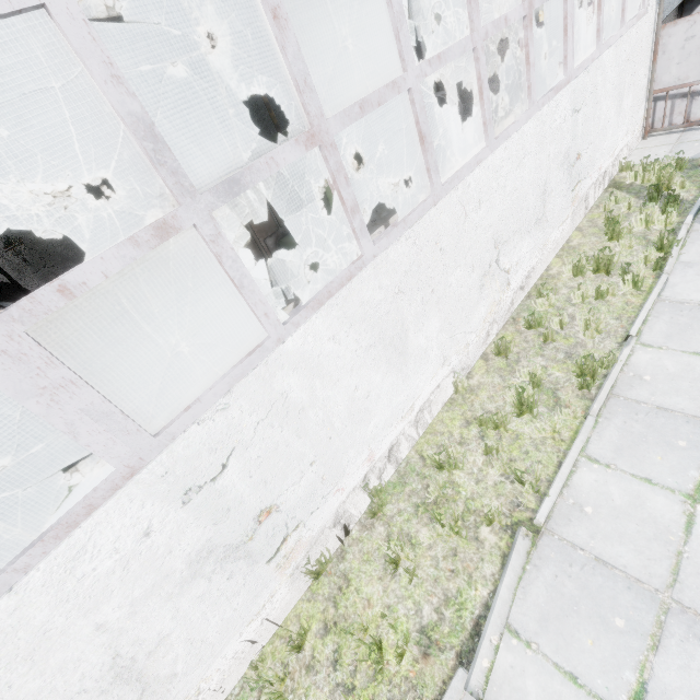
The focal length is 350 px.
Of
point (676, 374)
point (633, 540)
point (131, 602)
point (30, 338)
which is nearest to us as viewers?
point (30, 338)

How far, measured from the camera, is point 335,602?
392 cm

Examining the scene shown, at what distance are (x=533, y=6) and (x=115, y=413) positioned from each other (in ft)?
21.9

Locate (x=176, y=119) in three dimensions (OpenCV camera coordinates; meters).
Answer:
(-8.67, -11.51, 17.50)

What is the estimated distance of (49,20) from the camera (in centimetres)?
182

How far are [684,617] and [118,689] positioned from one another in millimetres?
4634

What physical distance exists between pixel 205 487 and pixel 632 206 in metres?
9.18

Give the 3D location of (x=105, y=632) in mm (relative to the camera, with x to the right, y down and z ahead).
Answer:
(-1843, 2132, 2639)

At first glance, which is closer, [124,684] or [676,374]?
[124,684]

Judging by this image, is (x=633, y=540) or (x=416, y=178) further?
(x=416, y=178)

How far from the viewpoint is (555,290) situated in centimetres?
624

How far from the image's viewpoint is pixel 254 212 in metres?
9.33

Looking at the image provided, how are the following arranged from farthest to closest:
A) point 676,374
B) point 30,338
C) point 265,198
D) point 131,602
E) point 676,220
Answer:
point 265,198
point 676,220
point 676,374
point 131,602
point 30,338

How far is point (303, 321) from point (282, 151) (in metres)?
1.38

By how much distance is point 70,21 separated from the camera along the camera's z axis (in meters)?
1.81

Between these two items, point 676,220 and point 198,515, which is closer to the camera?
point 198,515

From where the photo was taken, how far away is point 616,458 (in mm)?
3906

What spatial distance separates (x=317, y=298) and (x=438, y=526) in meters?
2.83

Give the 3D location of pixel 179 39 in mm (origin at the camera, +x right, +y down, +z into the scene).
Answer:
(-5903, -10763, 12148)

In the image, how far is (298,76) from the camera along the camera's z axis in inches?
105

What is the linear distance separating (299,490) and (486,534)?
211 cm

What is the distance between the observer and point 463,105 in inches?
613

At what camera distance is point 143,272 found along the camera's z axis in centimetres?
1808
